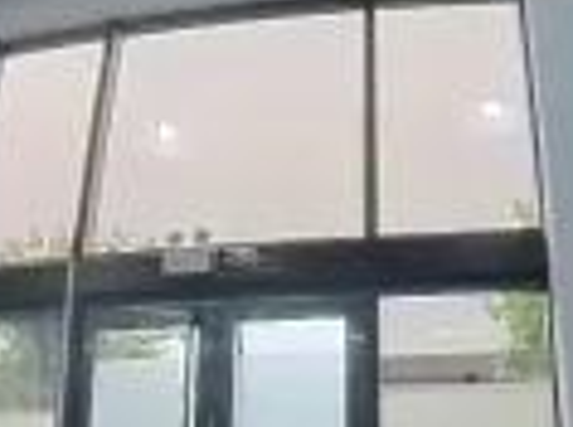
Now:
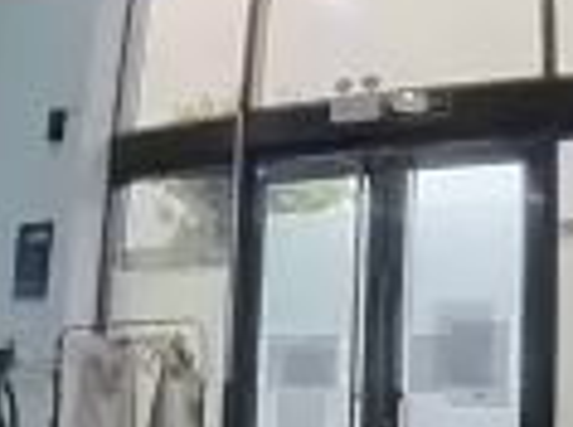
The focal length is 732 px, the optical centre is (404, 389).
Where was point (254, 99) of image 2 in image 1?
[87, 246]
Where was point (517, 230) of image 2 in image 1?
[341, 376]
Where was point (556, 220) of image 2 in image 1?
[377, 367]
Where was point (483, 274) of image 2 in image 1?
[308, 421]
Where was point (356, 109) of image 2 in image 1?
[187, 261]
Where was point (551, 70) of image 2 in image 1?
[372, 230]
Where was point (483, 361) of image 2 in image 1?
out of view
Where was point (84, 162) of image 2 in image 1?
out of view
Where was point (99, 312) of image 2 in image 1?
out of view
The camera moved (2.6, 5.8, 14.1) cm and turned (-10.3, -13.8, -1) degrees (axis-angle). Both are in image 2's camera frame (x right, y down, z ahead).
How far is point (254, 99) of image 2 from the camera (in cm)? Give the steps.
In image 1: (87, 246)
Lens distortion: too large to triangulate
Depth ≈ 388.1 cm
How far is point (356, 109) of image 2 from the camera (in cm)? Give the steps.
In image 1: (187, 261)
Lens distortion: too large to triangulate
Depth ≈ 366.7 cm
